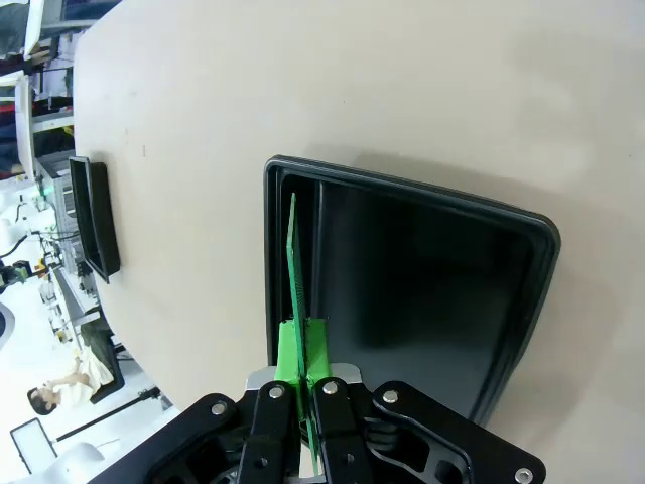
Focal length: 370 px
farther item, the black tray at pixel [434, 301] vs point [527, 51] ... the black tray at pixel [434, 301]
distance between point [621, 139] and point [151, 352] ... 59.1 centimeters
depth gap point [55, 380] vs point [355, 50] ... 201.9 centimeters
depth to point [436, 237] ... 16.0 centimeters
point [151, 352] camera range ... 50.7 centimeters
